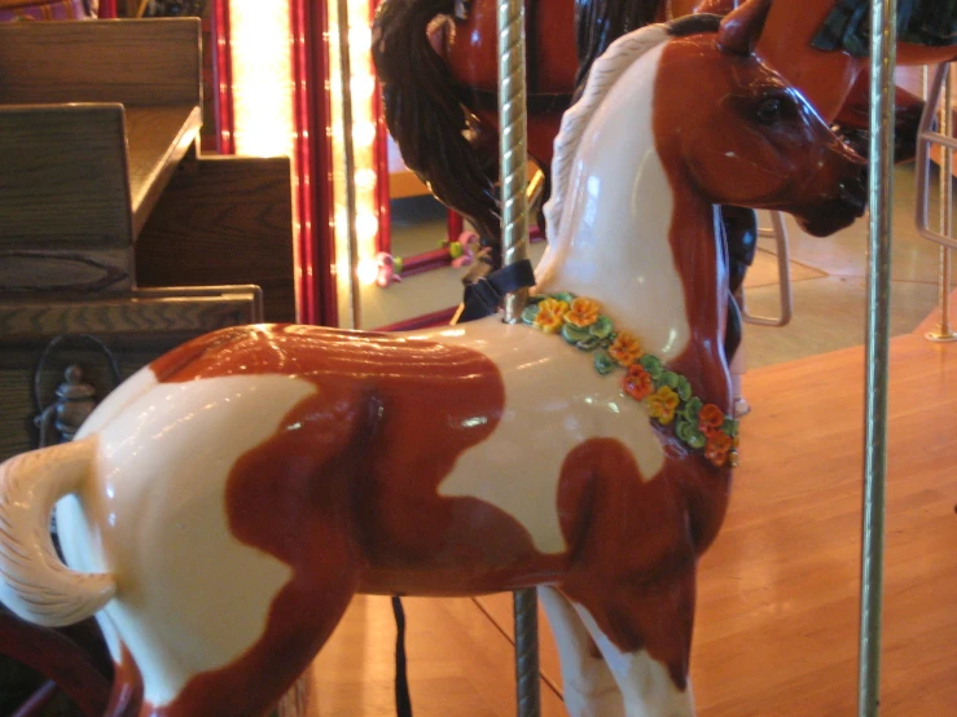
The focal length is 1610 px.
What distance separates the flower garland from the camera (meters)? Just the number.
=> 2.43
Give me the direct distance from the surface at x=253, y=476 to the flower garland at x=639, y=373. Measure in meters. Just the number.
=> 0.60
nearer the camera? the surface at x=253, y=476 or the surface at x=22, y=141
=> surface at x=253, y=476
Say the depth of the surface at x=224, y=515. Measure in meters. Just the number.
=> 2.23
